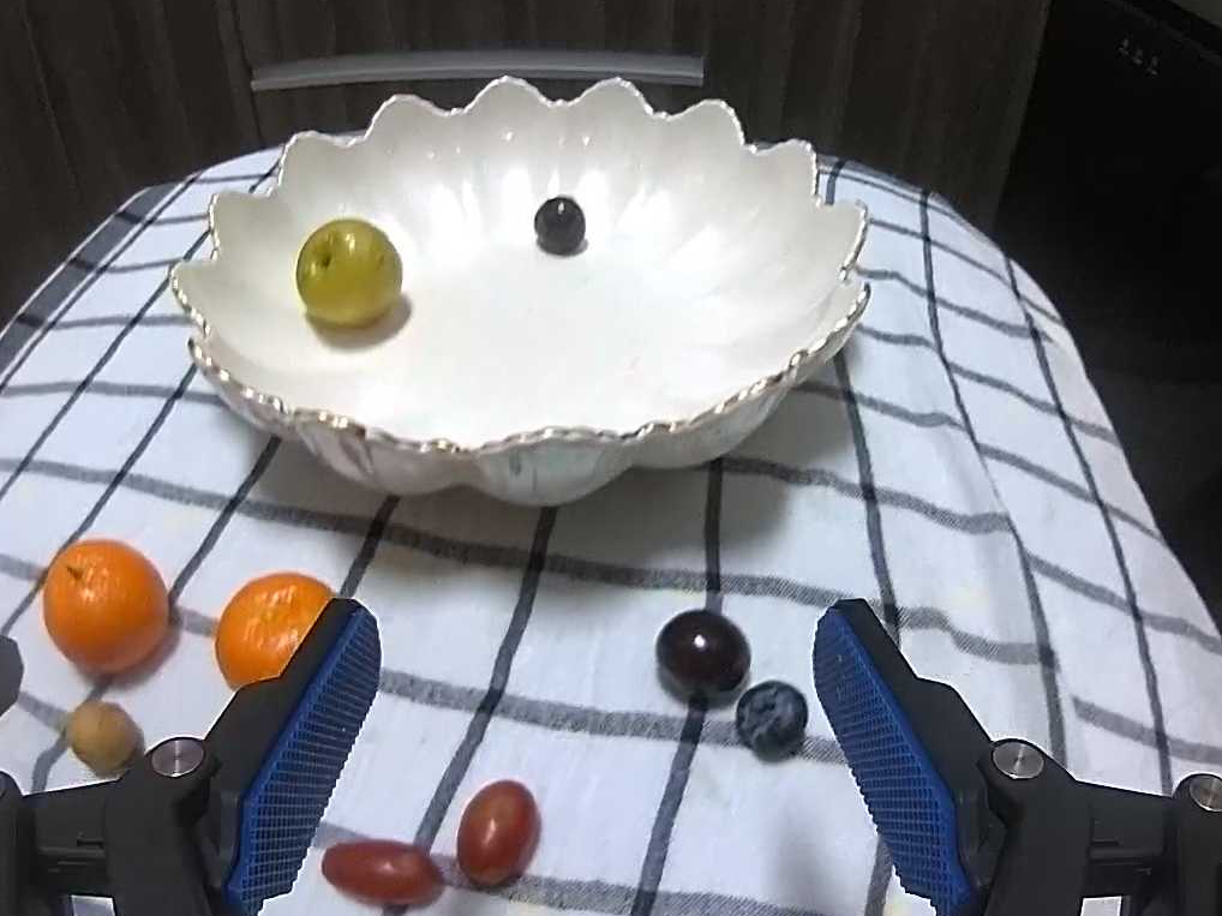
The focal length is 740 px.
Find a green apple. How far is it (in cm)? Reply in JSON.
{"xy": [347, 273], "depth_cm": 30.0}
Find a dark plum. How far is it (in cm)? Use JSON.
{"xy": [704, 654], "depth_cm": 19.9}
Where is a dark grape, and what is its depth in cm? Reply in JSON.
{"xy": [557, 225], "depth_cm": 36.3}
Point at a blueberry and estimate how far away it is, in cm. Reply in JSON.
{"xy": [770, 717], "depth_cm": 18.9}
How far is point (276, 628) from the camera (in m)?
0.186
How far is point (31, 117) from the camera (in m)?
0.809
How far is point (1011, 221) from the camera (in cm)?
81.2
